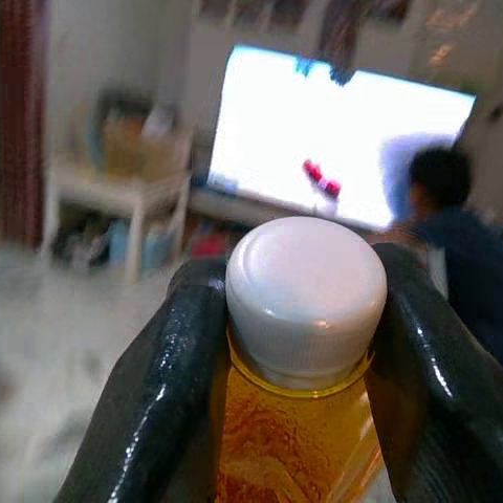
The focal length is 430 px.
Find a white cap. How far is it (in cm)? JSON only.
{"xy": [306, 282], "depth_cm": 7.0}
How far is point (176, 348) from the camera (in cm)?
6.1
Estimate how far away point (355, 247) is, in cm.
7.7
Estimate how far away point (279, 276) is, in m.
0.071
